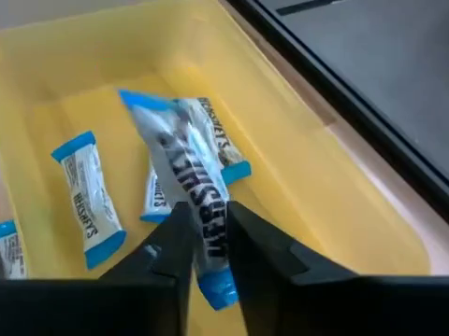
Query: Which vertical direction in the image is the blue-and-white candy located at (180,148) from the wrapper located at (210,219)? Answer up or down. Return JSON.
Result: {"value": "up"}
Query: Is the gripper to the right of the blue-and-white candy located at (180,148)? Return JSON.
Result: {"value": true}
